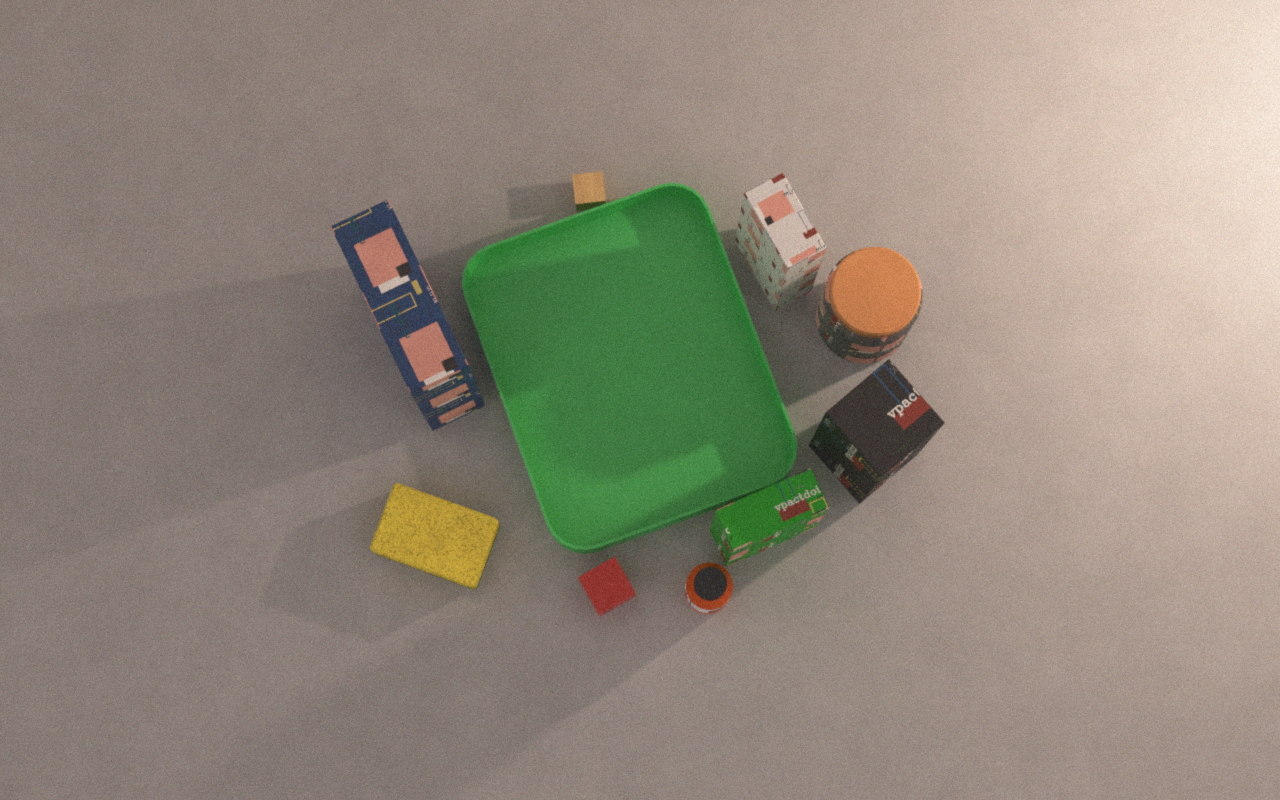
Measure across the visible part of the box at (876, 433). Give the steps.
Real size ≈ 7.9 cm
Endpoints: (844, 396), (904, 465)
Size in the image = √((904 - 844)² + (465 - 396)²) = 91 px
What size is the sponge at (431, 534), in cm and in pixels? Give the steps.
Real size ≈ 10.5 cm
Endpoints: (381, 516), (488, 555)
Size in the image = √((488 - 381)² + (555 - 516)²) = 114 px
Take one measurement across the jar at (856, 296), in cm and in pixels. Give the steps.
Real size ≈ 8.6 cm
Endpoints: (827, 279), (909, 329)
Size in the image = √((909 - 827)² + (329 - 279)²) = 96 px
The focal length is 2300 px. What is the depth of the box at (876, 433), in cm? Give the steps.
Depth = focal length · real size / size in the image = 2300 · 7.9 / 91 = 199.7 cm
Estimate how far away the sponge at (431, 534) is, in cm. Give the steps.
Depth = focal length · real size / size in the image = 2300 · 10.5 / 114 = 211.8 cm
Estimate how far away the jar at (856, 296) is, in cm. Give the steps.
Depth = focal length · real size / size in the image = 2300 · 8.6 / 96 = 206.0 cm
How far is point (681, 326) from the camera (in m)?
2.193
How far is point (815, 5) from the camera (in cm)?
224.8
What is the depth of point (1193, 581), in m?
2.156
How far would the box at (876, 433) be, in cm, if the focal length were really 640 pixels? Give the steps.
Depth = focal length · real size / size in the image = 640 · 7.9 / 91 = 55.6 cm
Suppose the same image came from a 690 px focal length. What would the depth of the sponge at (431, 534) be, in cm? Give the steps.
Depth = focal length · real size / size in the image = 690 · 10.5 / 114 = 63.6 cm
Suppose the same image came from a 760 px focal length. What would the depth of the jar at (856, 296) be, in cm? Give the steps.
Depth = focal length · real size / size in the image = 760 · 8.6 / 96 = 68.1 cm
